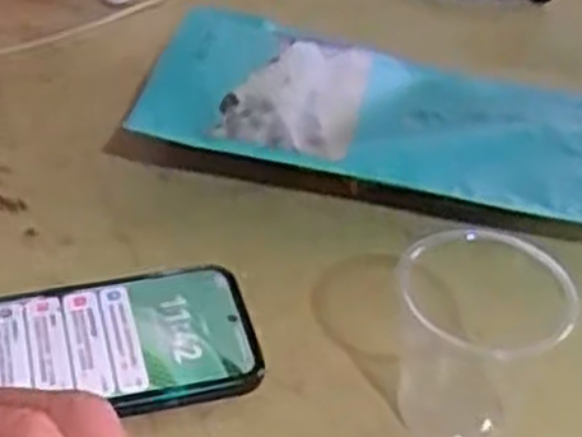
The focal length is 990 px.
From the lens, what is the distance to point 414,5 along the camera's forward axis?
0.70 metres

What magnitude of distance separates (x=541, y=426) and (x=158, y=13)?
385 mm

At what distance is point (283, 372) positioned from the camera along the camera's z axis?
17.13 inches

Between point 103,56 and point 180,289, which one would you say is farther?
point 103,56

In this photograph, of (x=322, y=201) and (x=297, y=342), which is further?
(x=322, y=201)

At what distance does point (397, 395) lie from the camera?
43.4cm

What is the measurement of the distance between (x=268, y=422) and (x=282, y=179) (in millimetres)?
167

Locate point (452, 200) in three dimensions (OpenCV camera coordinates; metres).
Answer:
(0.078, -0.008, 0.484)

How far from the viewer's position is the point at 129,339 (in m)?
0.43

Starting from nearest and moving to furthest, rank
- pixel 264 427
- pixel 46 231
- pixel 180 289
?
pixel 264 427
pixel 180 289
pixel 46 231

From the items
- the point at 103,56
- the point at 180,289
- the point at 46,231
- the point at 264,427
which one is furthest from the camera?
the point at 103,56

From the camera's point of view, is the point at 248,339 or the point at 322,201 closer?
the point at 248,339

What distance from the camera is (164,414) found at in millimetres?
410

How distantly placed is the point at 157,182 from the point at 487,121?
0.18 m

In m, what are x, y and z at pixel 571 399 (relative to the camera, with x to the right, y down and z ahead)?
(0.120, 0.078, 0.431)

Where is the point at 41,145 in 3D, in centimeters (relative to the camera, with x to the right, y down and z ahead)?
(-14.1, -4.1, 55.2)

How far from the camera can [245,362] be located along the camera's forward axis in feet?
1.39

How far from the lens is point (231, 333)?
0.43 m

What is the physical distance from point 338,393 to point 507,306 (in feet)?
0.34

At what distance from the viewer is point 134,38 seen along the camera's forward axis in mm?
630

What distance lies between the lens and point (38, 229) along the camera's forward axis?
501 mm

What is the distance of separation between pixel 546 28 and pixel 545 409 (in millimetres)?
348

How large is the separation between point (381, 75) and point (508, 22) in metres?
0.15
